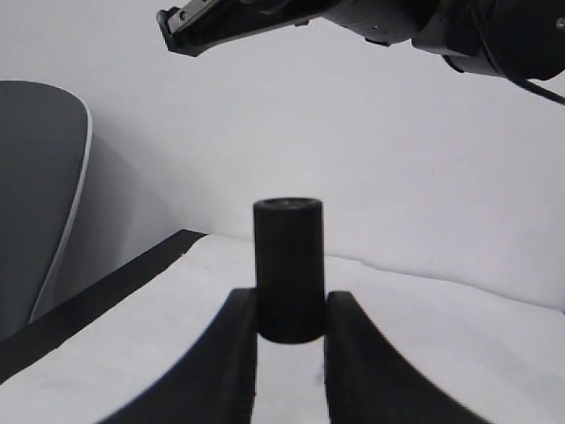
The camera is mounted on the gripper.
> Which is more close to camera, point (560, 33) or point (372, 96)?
Point (560, 33).
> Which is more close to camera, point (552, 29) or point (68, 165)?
Point (552, 29).
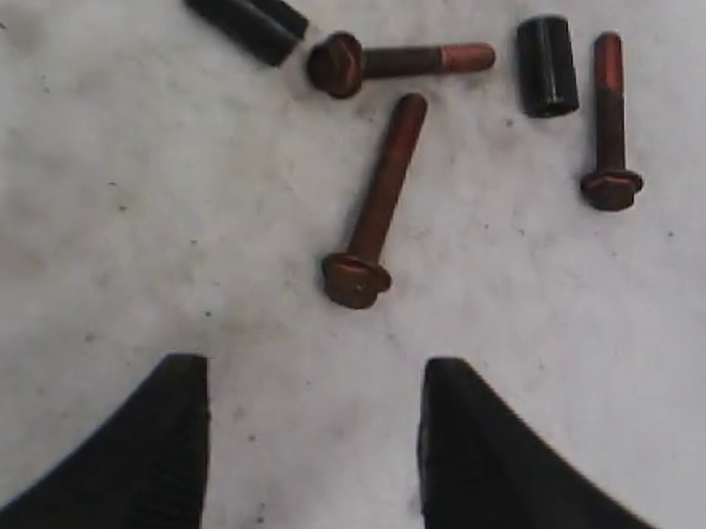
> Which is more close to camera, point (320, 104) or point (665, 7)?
Point (320, 104).
